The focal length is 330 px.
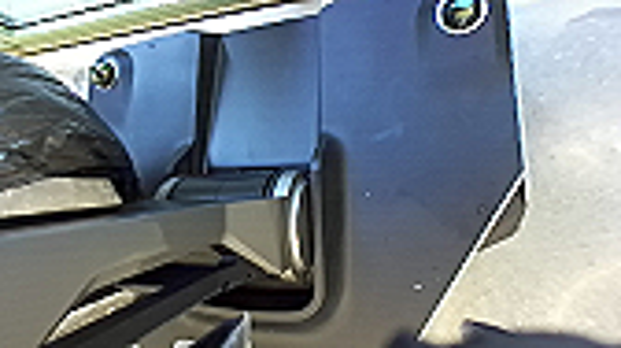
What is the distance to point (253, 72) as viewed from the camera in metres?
0.52

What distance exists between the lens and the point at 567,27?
581 mm

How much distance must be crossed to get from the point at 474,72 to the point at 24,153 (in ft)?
1.41

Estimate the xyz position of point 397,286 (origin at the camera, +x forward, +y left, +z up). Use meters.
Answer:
(0.373, -0.100, -0.128)

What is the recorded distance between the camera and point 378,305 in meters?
0.38

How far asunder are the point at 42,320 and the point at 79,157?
170 mm

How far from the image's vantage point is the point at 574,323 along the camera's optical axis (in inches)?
22.01

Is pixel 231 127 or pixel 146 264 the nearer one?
pixel 146 264

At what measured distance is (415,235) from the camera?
0.38 meters

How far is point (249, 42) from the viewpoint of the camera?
0.53 meters

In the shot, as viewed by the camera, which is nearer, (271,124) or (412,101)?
(412,101)

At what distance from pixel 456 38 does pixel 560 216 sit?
1.289 feet

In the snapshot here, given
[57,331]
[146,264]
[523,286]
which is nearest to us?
[57,331]

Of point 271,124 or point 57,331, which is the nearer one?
point 57,331

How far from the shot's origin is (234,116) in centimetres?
51.0

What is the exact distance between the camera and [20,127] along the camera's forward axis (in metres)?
0.24

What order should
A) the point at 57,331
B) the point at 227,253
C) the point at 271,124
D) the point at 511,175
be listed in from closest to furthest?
the point at 57,331, the point at 227,253, the point at 511,175, the point at 271,124

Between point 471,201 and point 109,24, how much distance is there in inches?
39.04

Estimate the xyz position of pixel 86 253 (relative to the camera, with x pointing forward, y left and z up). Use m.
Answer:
(0.153, 0.102, -0.037)

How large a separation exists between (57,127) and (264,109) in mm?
277

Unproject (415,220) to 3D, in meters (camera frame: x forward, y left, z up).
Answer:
(0.378, -0.122, -0.053)

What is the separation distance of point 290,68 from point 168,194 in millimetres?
247

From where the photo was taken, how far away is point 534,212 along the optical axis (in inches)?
22.90
